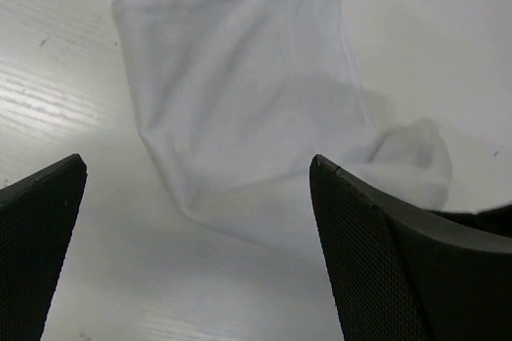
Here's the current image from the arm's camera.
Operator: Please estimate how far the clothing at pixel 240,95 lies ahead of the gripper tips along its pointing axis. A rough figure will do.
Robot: 14 cm
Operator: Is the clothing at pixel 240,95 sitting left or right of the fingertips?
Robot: right
